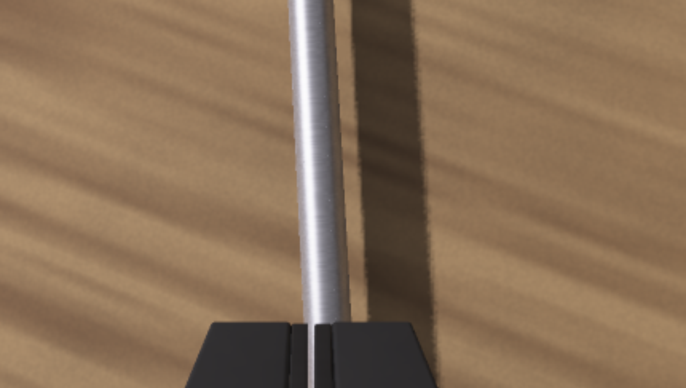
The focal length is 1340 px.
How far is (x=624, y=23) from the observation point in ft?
0.599

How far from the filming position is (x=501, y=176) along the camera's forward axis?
182mm

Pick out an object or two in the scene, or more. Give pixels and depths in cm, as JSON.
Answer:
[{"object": "screwdriver", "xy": [316, 138], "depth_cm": 17.5}]

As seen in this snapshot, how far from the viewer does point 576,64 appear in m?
0.183

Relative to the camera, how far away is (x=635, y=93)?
0.593 ft

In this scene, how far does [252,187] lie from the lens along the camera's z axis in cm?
18.7

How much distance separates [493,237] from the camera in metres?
0.181

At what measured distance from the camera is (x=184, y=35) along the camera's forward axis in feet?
0.629
